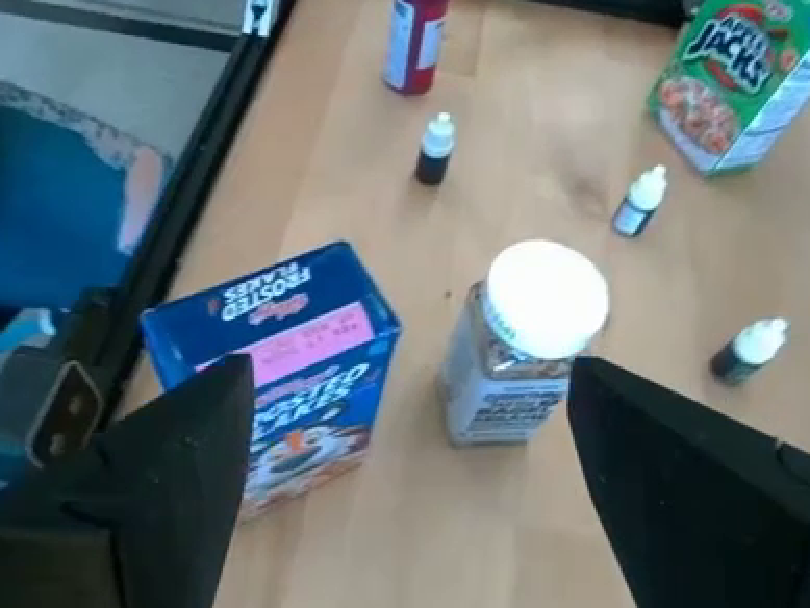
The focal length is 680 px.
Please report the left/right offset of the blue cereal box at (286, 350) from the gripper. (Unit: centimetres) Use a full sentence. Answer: Measured sideways from the fingers, the position of the blue cereal box at (286, 350) is 3.1 cm to the left.
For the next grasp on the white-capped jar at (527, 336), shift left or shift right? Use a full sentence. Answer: Horizontally, the white-capped jar at (527, 336) is offset from the gripper to the right.
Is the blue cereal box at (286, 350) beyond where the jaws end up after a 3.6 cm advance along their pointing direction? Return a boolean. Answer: True
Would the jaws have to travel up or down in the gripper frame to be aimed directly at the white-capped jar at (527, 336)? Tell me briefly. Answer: Move down.
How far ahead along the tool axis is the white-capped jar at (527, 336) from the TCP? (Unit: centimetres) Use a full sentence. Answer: The gripper's remaining advance to be level with the white-capped jar at (527, 336) is 12.1 cm.
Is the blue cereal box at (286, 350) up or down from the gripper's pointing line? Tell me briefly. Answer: The gripper should go down.
